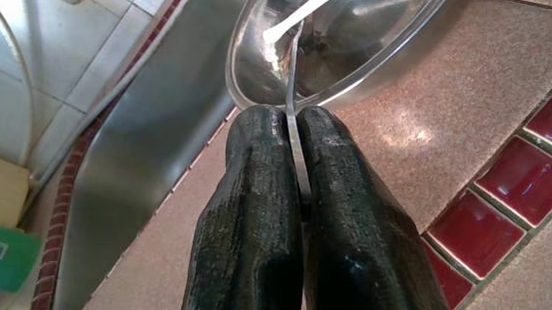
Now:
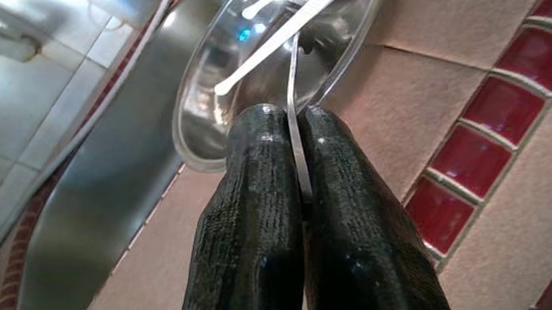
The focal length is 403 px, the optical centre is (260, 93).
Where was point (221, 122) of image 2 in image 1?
[277, 68]
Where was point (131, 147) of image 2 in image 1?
[173, 95]
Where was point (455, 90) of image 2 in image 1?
out of view
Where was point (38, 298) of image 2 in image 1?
[83, 230]
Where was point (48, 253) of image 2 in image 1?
[93, 190]
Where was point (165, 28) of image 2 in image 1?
out of view
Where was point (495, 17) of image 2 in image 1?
out of view
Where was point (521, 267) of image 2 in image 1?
out of view
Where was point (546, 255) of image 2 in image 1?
out of view
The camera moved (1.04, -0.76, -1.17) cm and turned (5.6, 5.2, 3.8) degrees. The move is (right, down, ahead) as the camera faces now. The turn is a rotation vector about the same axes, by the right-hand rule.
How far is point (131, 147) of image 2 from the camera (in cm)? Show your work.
In image 1: (173, 95)
Lens distortion: small
Corrected for the turn = (173, 95) rotated by (-5.6, -5.2, -3.8) degrees = (135, 142)
Disparity in y = 142 - 147 = -5 px, too small to triangulate
Depth by eye ~ 55.6 cm
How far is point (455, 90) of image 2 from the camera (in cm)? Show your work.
In image 1: out of view, so can't triangulate
Depth by eye ~ 13.4 cm
